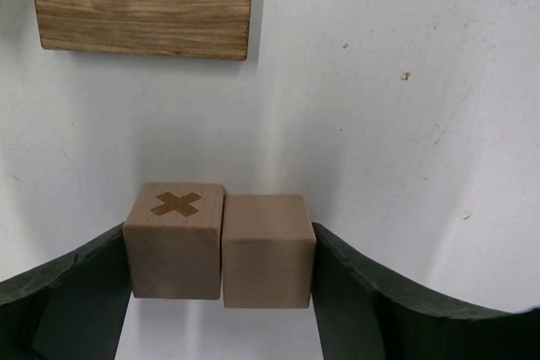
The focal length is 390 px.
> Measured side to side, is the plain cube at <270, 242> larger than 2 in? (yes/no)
no
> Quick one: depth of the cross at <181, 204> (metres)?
About 0.129 m.
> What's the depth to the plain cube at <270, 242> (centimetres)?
The depth is 11.9 cm.
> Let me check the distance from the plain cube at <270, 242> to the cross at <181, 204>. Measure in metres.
It comes to 0.033 m.
